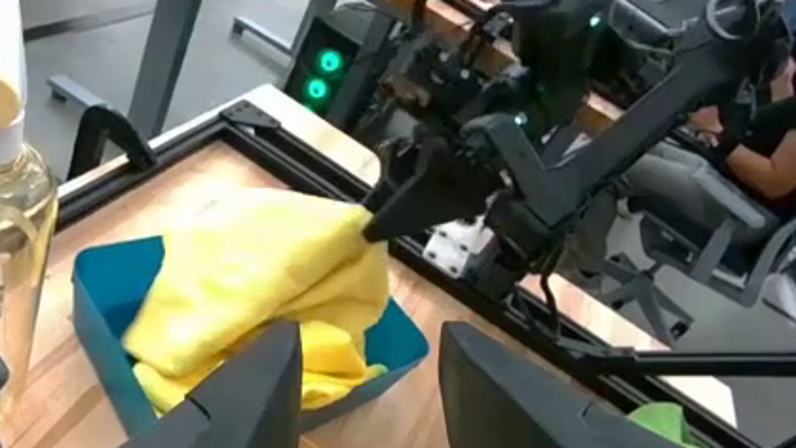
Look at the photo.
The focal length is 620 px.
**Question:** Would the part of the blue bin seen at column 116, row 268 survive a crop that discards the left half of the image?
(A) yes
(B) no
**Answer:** (B)

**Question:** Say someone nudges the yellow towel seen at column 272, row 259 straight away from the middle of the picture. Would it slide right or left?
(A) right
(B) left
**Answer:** (B)

